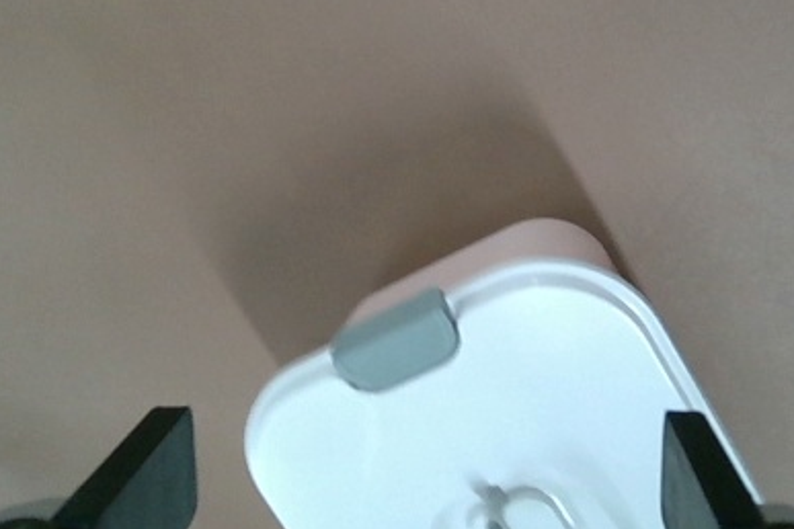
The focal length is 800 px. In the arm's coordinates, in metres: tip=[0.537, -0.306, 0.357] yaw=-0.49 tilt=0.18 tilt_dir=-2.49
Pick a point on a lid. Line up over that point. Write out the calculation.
Lid: at (456, 462)
Where the gripper would land: (504, 108)
Offset right in the image ≈ -0.021 m
Offset up in the image ≈ -0.156 m
Image right, in the arm's axes = (cos(yaw), sin(yaw)) = (cos(-0.49), sin(-0.49)) = (0.882, -0.471)
Image up, in the arm's axes = (-sin(yaw), cos(yaw)) = (0.471, 0.882)
Move = offset right · image right + offset up · image up = -0.021 · (0.882, -0.471) + (-0.156) · (0.471, 0.882) = (-0.092, -0.128) m
New position = tip + move = (0.537, -0.306) + (-0.092, -0.128) = (0.445, -0.434) m
Length of the move = √((-0.092)² + (-0.128)²) = 0.158 m
Lined up before the move (within 0.02 m)? 0.158 ≥ 0.02, so no
